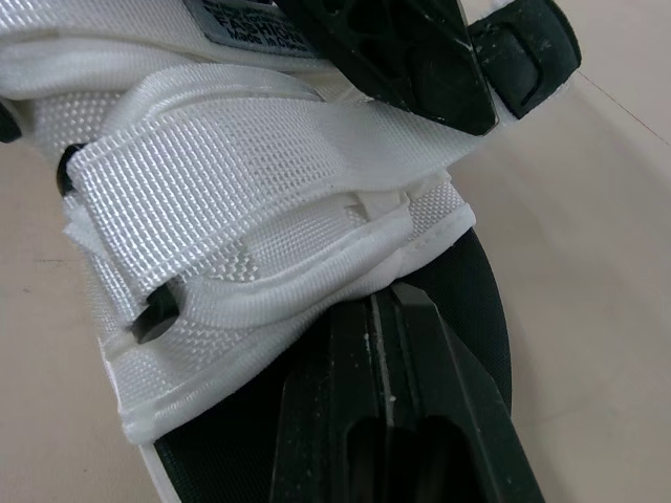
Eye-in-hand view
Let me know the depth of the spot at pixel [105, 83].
7.2 cm
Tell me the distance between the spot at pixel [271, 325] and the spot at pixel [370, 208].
3.0 cm
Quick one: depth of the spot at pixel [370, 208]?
8.2 cm
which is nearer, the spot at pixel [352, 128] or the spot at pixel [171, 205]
the spot at pixel [171, 205]
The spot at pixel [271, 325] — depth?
7.1 cm
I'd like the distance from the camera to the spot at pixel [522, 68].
8.4 cm
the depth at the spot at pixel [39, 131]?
7.2 cm
